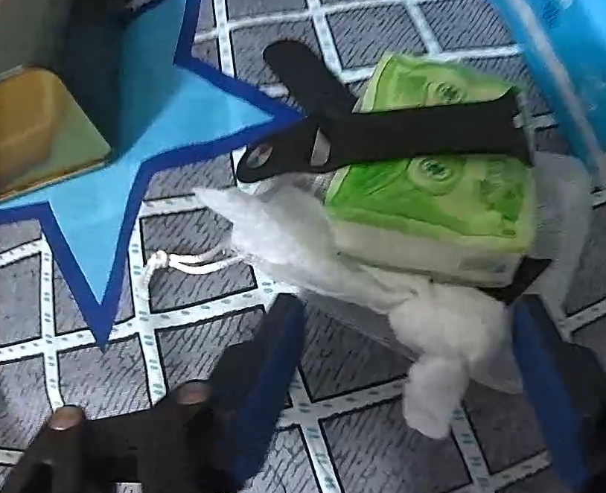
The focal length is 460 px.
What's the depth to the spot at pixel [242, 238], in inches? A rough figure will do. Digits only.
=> 5
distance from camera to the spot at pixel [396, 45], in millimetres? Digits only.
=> 174
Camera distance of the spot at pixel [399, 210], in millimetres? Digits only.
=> 115
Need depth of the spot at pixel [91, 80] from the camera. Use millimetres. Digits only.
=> 147
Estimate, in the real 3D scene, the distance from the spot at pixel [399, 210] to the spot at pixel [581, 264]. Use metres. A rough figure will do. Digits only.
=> 0.07
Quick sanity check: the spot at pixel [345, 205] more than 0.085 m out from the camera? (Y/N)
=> Y
